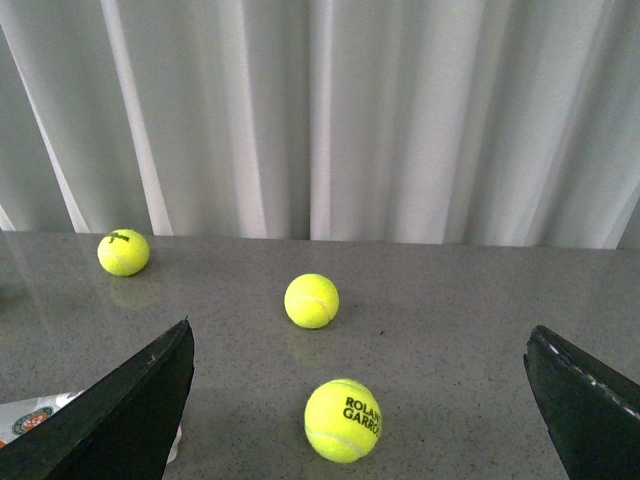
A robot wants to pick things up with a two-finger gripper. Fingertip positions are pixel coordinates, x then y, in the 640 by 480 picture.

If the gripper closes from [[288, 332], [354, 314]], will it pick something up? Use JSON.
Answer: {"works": false, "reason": "misses"}

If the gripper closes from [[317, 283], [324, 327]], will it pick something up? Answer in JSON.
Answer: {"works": true}

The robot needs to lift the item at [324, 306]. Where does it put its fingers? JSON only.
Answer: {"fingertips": [[279, 305], [343, 299]]}

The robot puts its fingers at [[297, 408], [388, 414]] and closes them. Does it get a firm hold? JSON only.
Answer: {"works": true}

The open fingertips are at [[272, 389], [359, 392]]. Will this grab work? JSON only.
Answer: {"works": false, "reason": "slips"}

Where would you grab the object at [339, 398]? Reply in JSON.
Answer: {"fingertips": [[293, 418], [392, 428]]}

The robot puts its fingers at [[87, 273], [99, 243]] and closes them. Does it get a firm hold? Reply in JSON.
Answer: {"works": false, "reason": "slips"}

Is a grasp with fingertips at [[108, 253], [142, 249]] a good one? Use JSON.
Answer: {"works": false, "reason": "too_narrow"}

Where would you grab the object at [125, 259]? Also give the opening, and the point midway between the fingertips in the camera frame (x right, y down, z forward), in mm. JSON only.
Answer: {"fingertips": [[92, 258], [154, 249]], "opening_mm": 86, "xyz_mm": [-292, 14, 590]}

